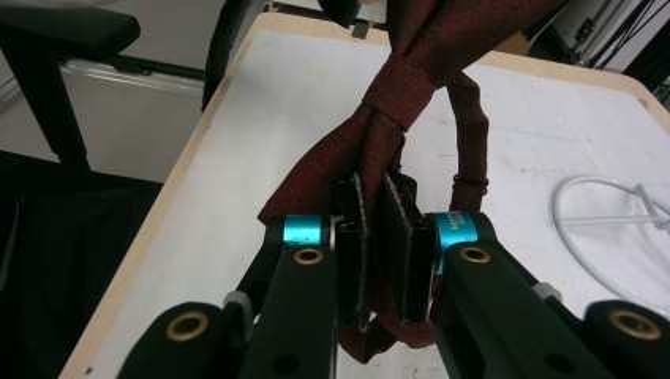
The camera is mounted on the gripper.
Relative to the camera, pixel 534,272 sits at a depth of 9.9 inches.
The depth of pixel 560,232 is 11.0 inches.
The distance between the lens and pixel 86,237 is 13.3 inches.
For pixel 631,202 versus pixel 356,37, closer to the camera is pixel 631,202.
Relative to the camera, pixel 48,78 sits at a depth of 16.1 inches.
In camera coordinates, pixel 30,70 has a depth of 15.5 inches.
